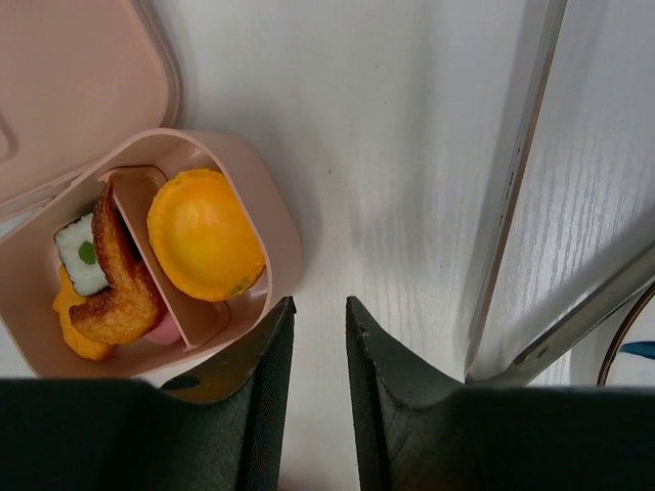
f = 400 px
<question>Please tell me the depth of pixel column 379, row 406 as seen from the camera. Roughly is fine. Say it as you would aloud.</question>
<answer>Seven centimetres</answer>
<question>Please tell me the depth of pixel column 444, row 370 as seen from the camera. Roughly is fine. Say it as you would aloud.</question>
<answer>Twenty centimetres</answer>
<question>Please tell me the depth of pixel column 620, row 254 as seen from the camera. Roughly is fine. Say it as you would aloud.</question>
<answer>Sixteen centimetres</answer>
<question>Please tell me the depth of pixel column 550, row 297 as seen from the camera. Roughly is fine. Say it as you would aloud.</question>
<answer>Seventeen centimetres</answer>
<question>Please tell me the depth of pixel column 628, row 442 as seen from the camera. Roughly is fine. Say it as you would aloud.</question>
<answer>Three centimetres</answer>
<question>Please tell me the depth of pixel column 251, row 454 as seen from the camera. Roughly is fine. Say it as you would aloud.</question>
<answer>Six centimetres</answer>
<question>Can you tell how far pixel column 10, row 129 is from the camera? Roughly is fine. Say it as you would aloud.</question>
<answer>Twenty centimetres</answer>
